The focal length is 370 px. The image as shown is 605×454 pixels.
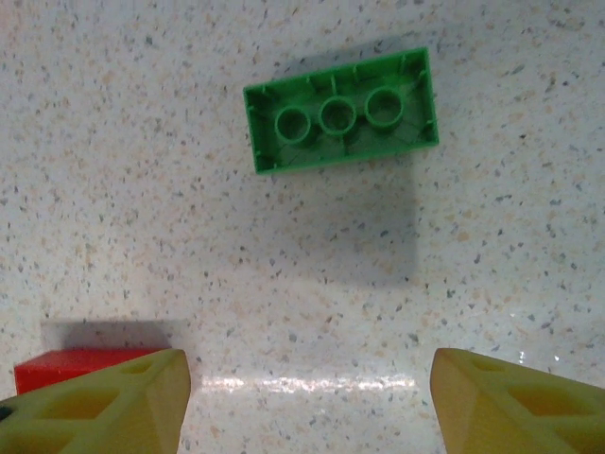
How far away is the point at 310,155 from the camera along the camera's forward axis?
0.15 metres

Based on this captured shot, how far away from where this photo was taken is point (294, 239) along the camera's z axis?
155 millimetres

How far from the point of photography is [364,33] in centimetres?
14.3

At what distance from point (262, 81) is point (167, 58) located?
0.04 meters

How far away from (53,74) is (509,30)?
197 mm

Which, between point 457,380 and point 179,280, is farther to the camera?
point 179,280

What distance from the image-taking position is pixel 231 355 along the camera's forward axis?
0.17m

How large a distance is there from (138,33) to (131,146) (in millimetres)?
49

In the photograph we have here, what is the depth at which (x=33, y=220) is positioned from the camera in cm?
18.2

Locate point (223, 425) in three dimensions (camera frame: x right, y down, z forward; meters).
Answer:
(-0.037, 0.089, 0.169)

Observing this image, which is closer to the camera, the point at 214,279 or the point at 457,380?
the point at 457,380

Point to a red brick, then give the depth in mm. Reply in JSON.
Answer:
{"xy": [66, 364], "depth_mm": 159}

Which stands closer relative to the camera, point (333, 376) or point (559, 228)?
point (559, 228)

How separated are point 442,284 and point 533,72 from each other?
0.08 m

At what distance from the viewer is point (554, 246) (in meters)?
0.14

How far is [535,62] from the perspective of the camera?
0.13 m

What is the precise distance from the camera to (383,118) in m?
0.14

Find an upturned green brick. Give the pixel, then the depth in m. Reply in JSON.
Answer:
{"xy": [340, 111], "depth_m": 0.141}

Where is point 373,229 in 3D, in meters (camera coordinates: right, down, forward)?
(0.028, -0.001, 0.148)
